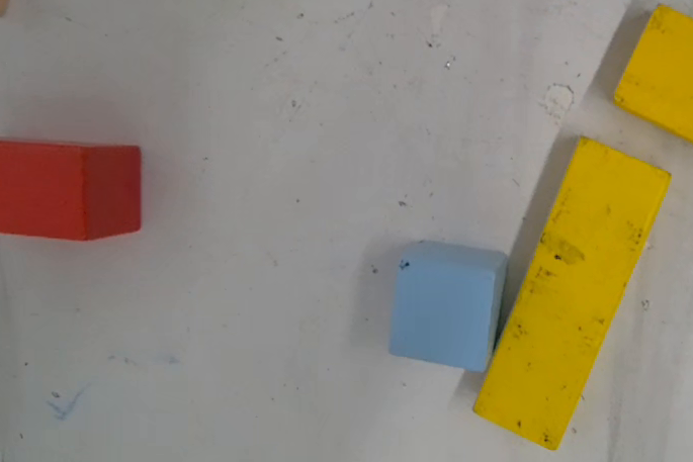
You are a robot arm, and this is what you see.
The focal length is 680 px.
Looking at the small yellow wooden block seen at 587,251, how wide is it, in inches? -> 1.2
Looking at the light-blue cube seen at 445,276, how wide is it, in inches? -> 1.2
how long the small yellow wooden block seen at 587,251 in real life
I need it in inches. -> 3.5
From the light-blue cube seen at 445,276, how far is the small yellow wooden block seen at 587,251, in inches? -> 1.7
distance from camera to the light-blue cube seen at 445,276, in inches? -> 7.9
